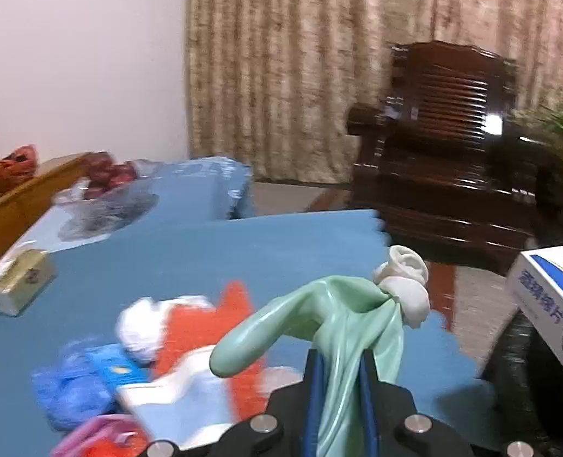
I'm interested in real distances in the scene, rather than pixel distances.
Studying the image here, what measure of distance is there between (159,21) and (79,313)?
7.751ft

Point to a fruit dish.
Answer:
(104, 190)

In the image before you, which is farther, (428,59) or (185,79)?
(185,79)

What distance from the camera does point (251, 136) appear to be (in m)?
2.386

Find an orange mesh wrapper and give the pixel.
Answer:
(234, 315)

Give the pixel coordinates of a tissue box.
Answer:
(19,282)

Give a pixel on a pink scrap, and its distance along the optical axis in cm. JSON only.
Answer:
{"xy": [87, 437], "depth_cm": 19.1}

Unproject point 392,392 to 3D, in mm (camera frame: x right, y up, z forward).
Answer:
(31, -46, 83)

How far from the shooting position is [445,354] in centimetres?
27.7

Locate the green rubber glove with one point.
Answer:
(343, 320)

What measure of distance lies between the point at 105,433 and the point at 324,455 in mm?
203

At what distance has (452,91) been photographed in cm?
154.1

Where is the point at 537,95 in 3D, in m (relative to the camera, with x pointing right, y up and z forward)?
(1.375, 0.837, 1.385)

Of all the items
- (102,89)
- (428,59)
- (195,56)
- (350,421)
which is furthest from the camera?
(195,56)

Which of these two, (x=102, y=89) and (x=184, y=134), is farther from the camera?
(x=184, y=134)

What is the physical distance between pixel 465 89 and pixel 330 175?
1.084 m

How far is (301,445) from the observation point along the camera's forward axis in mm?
66

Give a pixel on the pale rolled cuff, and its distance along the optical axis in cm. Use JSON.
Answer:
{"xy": [406, 277], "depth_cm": 16.0}

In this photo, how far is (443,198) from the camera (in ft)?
3.950

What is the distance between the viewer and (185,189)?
813 millimetres

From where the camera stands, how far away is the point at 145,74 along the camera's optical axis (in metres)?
2.014

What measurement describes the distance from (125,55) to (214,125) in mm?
920

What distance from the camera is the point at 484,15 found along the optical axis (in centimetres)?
139.5
